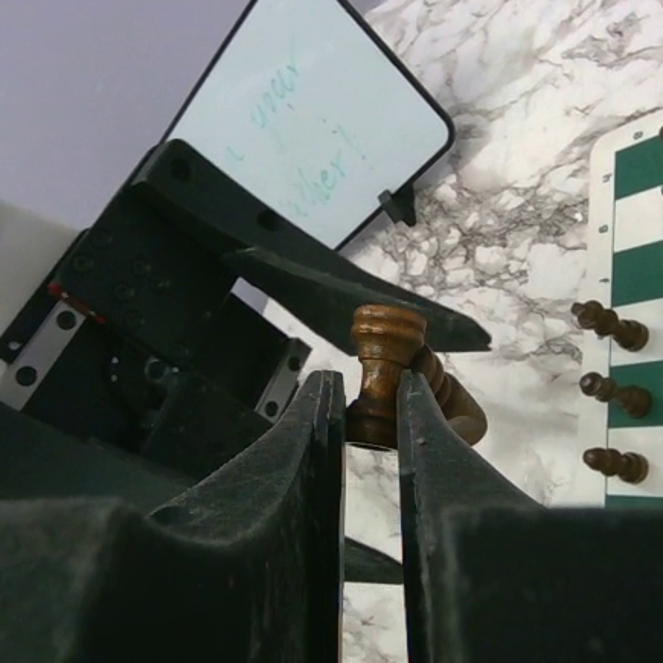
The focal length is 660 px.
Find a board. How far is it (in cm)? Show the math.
Location: (311, 118)
Endpoints: (226, 40), (422, 173)
Apparent span = sqrt((422 - 226)^2 + (173 - 40)^2) = 237 px
Physical span ≈ 21.5 cm
Depth = focal length * physical span / apparent span = 660 * 21.5 / 237 = 59.9 cm
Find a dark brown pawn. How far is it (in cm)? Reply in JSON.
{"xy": [595, 319], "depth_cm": 35.9}
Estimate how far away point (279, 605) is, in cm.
6.2
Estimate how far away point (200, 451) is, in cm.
21.8
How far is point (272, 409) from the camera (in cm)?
24.8
